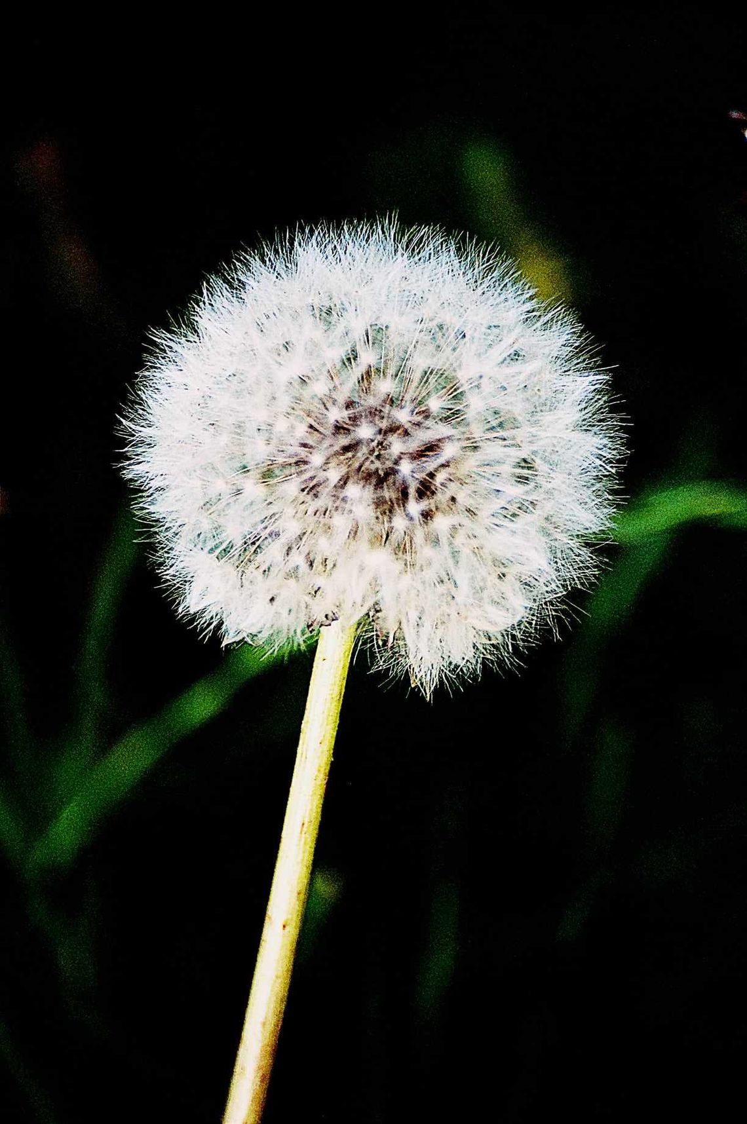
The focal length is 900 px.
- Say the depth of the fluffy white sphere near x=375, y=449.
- 7.8 cm
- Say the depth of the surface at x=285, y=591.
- 7.9 cm
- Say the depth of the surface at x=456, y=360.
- 8.2 cm
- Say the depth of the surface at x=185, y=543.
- 8.6 cm
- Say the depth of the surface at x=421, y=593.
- 7.9 cm
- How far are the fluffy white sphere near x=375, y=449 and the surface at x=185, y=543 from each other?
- 2.1 cm
